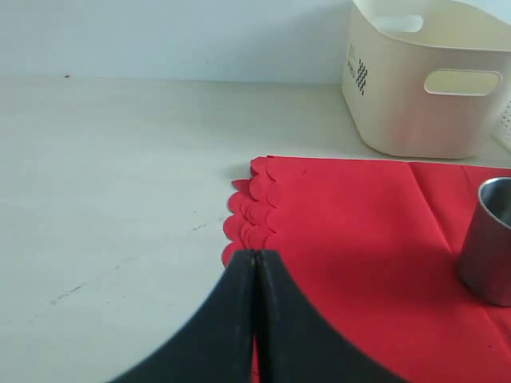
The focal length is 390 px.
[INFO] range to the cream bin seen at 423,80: 16.7 inches
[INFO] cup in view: yes
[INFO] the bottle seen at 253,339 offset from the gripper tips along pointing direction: not in the image
